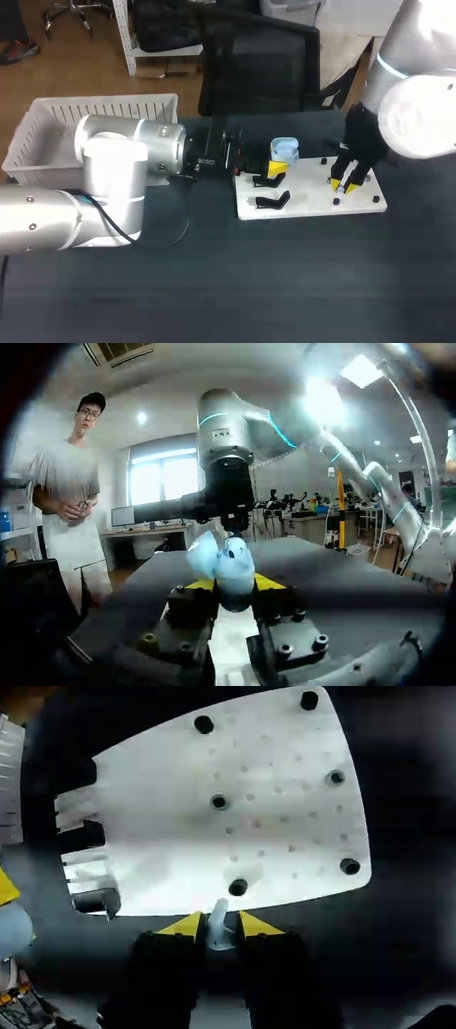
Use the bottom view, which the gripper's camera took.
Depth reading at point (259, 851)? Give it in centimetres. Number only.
15.0

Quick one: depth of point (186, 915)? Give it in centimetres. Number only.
17.4

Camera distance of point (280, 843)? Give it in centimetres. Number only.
14.6

